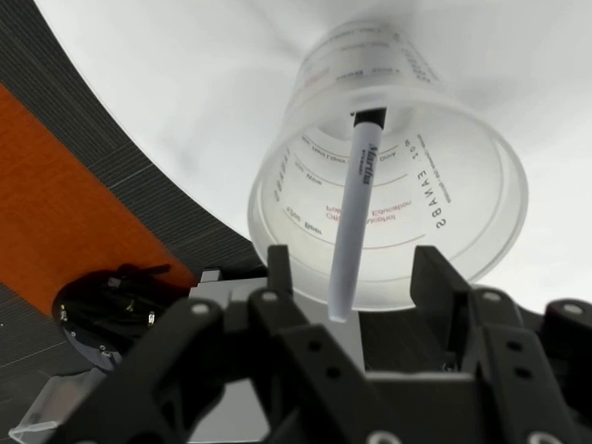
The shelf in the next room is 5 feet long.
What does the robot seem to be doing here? It seems to be putting a marker into a clear plastic cup or taking it out.
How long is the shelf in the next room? The shelf in the next room is 5 feet long.
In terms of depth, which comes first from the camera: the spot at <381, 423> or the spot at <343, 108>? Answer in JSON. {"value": "spot at <381, 423>"}
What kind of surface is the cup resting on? It is resting on a smooth white surface, which looks like a tabletop.
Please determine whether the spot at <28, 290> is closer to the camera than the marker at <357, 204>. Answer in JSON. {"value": false}
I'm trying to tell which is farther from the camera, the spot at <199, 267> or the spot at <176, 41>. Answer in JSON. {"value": "spot at <199, 267>"}
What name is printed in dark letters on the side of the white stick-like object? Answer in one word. Martha
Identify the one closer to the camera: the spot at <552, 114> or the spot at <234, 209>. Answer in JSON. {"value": "spot at <552, 114>"}
